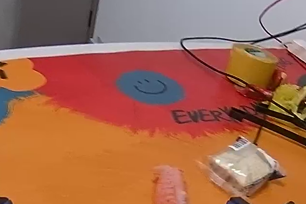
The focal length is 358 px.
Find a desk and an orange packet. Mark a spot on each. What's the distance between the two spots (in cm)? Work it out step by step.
Desk: at (76, 180), depth ≈ 32.6 cm
Orange packet: at (170, 192), depth ≈ 29.8 cm
Difference in the image plane ≈ 8.4 cm
Depth difference = 32.6 − 29.8 = 2.8 cm
Straight-line distance = √(difference in the image plane² + depth difference²) = √(8.4² + 2.8²) = 8.9 cm
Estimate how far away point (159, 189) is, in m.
0.307
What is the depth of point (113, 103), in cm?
44.4
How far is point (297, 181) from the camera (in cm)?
37.6
